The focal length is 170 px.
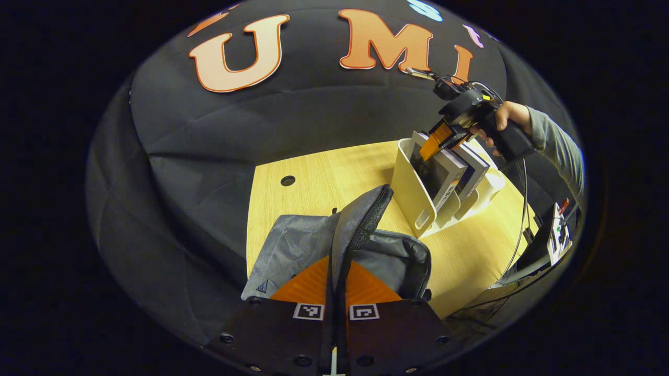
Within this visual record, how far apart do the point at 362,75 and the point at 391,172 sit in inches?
16.17

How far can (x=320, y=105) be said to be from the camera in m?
0.503

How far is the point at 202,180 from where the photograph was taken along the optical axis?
1.922 ft

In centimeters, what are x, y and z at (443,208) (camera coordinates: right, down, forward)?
(30.1, 5.2, 38.5)

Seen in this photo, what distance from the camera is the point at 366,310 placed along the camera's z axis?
60mm

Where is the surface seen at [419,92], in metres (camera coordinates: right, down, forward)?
(0.342, -0.448, 0.488)

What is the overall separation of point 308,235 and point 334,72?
55.1 cm

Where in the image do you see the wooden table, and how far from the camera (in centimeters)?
[313,172], 61.5 centimeters

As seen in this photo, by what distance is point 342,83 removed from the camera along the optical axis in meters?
0.441

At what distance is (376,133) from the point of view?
66.6 cm

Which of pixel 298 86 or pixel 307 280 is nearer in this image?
pixel 307 280

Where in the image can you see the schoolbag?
(313, 245)

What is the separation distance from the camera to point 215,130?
0.451 m

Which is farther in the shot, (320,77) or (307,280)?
(320,77)

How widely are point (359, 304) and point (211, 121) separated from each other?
2.147 ft

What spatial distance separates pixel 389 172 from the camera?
0.592 metres

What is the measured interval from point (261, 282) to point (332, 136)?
0.605 metres

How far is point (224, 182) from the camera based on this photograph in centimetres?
64.8

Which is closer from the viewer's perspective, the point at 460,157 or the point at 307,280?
the point at 307,280
